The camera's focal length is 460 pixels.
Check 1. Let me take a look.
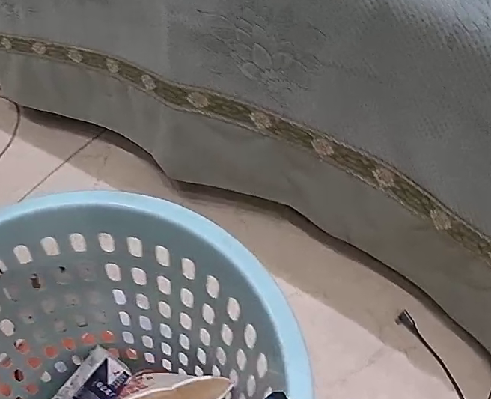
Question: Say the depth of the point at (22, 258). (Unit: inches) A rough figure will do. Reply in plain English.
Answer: Looking through the camera, the point at (22, 258) is about 12 in away.

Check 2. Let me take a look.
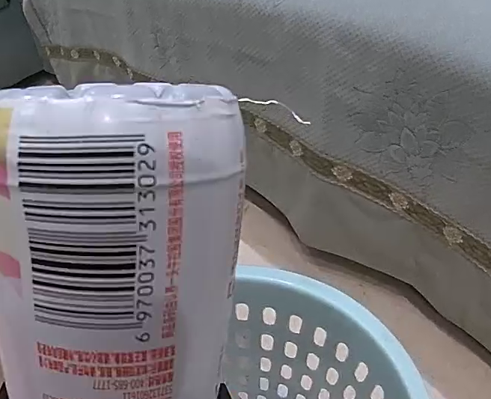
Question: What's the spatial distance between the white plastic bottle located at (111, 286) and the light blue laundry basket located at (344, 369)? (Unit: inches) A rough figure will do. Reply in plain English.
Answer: Measured in 3D, the distance from the white plastic bottle located at (111, 286) to the light blue laundry basket located at (344, 369) is 11 in.

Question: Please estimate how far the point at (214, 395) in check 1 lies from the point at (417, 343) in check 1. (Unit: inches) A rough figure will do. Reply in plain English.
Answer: The vector from the point at (214, 395) in check 1 to the point at (417, 343) in check 1 has a length of 15 in.

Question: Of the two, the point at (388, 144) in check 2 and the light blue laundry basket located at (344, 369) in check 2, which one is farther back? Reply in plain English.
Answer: Comparing how far the point at (388, 144) in check 2 and the light blue laundry basket located at (344, 369) in check 2 are from the camera, the farther is the point at (388, 144) in check 2.

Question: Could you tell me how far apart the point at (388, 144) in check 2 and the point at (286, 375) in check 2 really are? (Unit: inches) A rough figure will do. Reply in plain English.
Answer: Measured point to point, the point at (388, 144) in check 2 and the point at (286, 375) in check 2 are 12 in apart.

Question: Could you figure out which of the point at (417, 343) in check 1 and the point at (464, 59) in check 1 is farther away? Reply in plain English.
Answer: Checking the point at (417, 343) in check 1 against the point at (464, 59) in check 1, the farther from the camera turns out to be the point at (417, 343) in check 1.

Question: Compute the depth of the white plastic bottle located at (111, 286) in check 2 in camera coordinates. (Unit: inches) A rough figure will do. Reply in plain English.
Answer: The depth at the white plastic bottle located at (111, 286) in check 2 is 3 in.

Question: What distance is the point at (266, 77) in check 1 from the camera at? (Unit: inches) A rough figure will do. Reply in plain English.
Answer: The point at (266, 77) in check 1 appears at a camera distance of 20 in.

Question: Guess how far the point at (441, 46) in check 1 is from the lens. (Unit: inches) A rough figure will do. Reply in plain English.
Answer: The distance from the camera to the point at (441, 46) in check 1 comes out to 15 in.

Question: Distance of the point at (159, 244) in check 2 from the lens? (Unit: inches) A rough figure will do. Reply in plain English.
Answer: The point at (159, 244) in check 2 sits 3 in from the camera.

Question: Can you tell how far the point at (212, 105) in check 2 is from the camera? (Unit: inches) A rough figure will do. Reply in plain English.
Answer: The point at (212, 105) in check 2 is at a depth of 3 in.

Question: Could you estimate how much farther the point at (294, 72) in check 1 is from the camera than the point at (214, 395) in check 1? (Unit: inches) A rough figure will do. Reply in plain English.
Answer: From the camera, the point at (294, 72) in check 1 is more distant than the point at (214, 395) in check 1 by 8 in.

